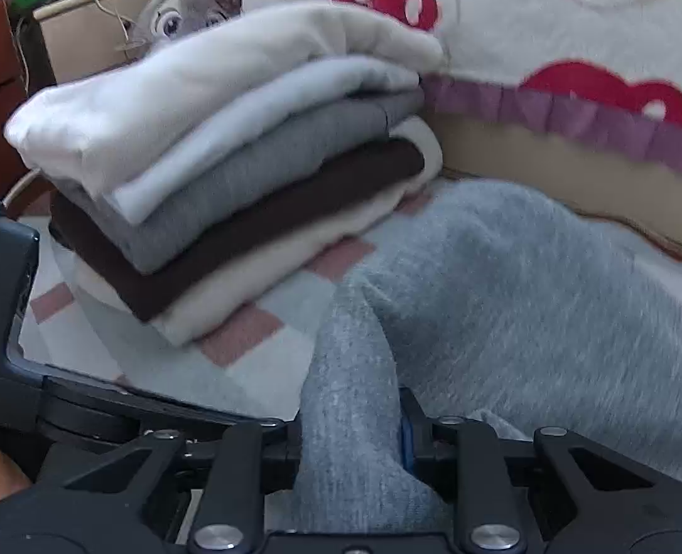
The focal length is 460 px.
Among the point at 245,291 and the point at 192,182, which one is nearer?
the point at 192,182

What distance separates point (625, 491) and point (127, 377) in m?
0.365

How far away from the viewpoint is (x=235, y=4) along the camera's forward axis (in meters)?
0.655

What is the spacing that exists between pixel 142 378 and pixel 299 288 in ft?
0.532

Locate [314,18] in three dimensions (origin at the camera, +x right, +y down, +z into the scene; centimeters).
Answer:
(-2.2, -20.8, 33.6)

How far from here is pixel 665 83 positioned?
1.056ft

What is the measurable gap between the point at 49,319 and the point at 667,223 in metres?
0.635

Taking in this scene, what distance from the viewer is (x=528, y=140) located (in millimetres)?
457

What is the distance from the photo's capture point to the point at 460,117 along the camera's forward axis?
503mm

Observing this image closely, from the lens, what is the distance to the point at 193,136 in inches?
11.12

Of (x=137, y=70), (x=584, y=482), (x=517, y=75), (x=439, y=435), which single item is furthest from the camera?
(x=517, y=75)

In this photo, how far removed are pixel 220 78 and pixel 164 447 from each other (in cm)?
26.8

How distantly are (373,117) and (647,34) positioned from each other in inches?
10.94

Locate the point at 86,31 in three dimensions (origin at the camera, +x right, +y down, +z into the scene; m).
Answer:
(-0.486, -0.471, 0.708)

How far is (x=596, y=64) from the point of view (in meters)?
0.365

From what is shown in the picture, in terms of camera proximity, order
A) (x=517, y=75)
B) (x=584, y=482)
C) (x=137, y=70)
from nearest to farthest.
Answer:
(x=584, y=482) < (x=137, y=70) < (x=517, y=75)

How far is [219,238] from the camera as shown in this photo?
0.350 meters

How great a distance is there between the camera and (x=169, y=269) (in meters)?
0.328

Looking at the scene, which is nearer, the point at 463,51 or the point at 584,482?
the point at 584,482

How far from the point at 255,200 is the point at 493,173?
288mm

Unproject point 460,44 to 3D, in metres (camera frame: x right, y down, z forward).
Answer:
(0.129, -0.257, 0.461)

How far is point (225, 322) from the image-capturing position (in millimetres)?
395

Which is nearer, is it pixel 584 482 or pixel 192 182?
pixel 584 482
